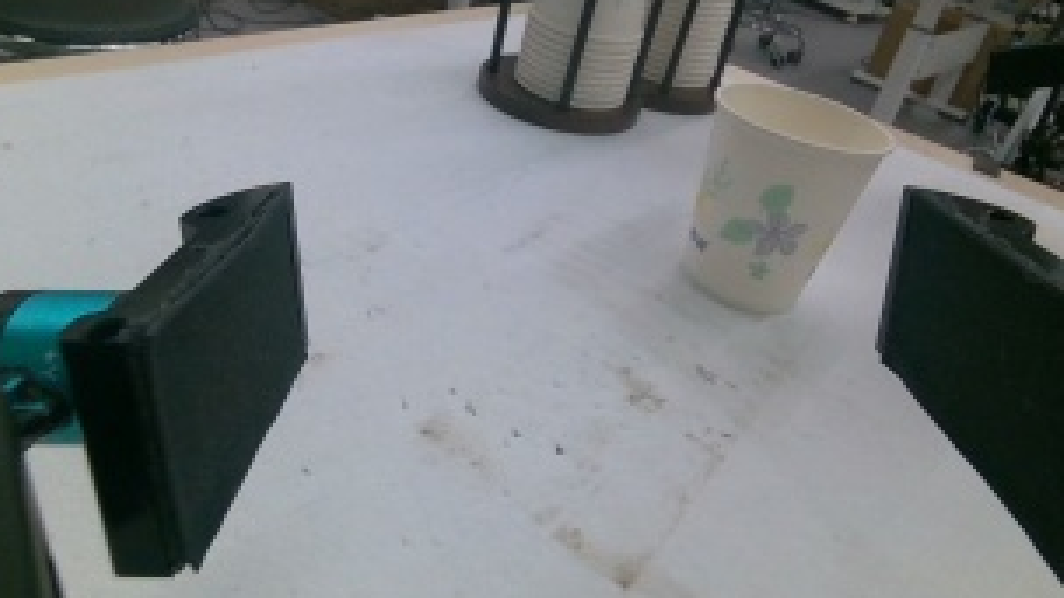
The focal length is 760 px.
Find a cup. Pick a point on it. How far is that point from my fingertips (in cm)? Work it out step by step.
Where the fingertips would meet: pixel (594, 262), depth ≈ 11.2 cm
Cup: pixel (796, 155), depth ≈ 28.0 cm
Forward = object depth − fingertip depth = 28.0 − 11.2 = 16.8 cm
Right of the fingertips ≈ 9.1 cm
Down from the fingertips ≈ -2.9 cm
Total distance = √(forward² + right² + down²) = √(16.8² + 9.1² + (-2.9)²) = 19.3 cm
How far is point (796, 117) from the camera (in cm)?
33.2
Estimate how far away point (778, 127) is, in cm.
33.4
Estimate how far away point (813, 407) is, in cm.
27.3
